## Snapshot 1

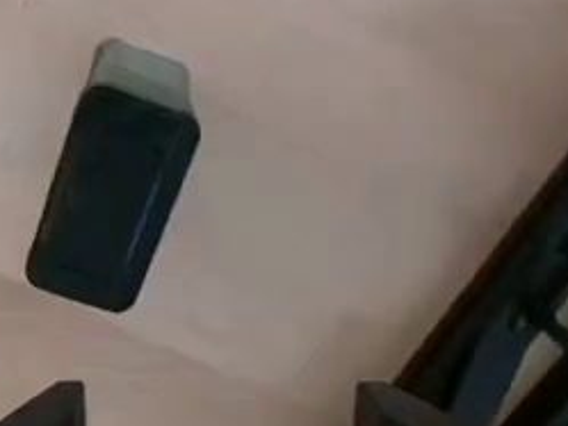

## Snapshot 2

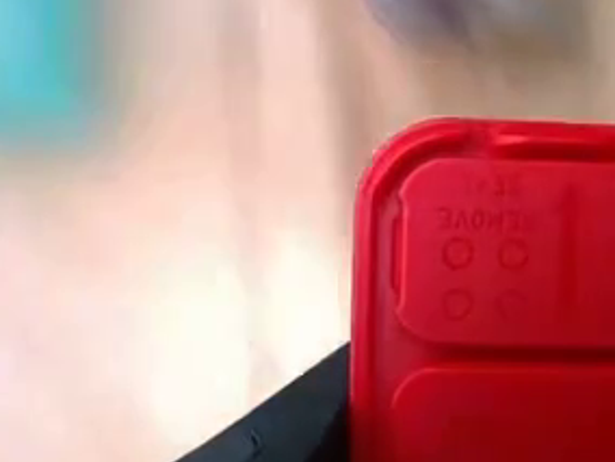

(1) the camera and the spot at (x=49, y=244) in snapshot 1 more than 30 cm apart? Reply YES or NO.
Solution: NO.
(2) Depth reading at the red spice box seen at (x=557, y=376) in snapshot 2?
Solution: The camera is 7.1 cm from the red spice box seen at (x=557, y=376) in snapshot 2.
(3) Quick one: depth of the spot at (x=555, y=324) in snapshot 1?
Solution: It's about 29.4 cm away.
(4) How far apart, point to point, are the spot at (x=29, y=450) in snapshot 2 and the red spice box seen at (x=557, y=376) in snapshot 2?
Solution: I get 32.2 cm.
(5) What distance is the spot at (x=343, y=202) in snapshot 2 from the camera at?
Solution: It's about 34.7 cm away.
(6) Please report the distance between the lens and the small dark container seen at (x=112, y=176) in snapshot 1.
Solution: Its depth is about 18.2 cm.
